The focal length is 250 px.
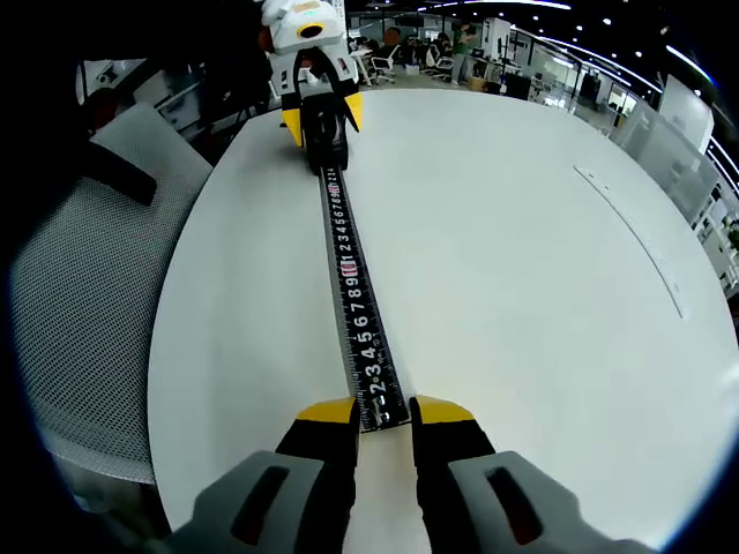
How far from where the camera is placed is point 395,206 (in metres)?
0.21

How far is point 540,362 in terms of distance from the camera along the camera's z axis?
131mm

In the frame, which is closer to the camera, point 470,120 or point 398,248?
point 398,248

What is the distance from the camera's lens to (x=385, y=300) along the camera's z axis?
0.531ft

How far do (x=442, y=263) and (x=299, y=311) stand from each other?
4.24 inches

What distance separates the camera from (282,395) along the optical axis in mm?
128

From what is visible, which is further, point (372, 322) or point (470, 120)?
point (470, 120)

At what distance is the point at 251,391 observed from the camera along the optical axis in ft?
0.42

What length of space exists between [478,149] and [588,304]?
24.5 cm

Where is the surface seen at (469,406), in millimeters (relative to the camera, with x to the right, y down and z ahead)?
(52, 71, 122)

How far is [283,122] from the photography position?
15.16 inches

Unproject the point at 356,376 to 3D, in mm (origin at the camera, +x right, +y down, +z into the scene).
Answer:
(-13, 51, 128)

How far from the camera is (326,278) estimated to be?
173 mm

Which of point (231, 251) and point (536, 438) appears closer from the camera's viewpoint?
point (536, 438)

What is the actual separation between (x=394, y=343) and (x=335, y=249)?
79 millimetres

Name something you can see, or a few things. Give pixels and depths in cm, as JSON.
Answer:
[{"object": "blade", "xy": [352, 290], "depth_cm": 15.7}]

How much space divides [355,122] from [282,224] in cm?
14.7

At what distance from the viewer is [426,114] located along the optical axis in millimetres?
361
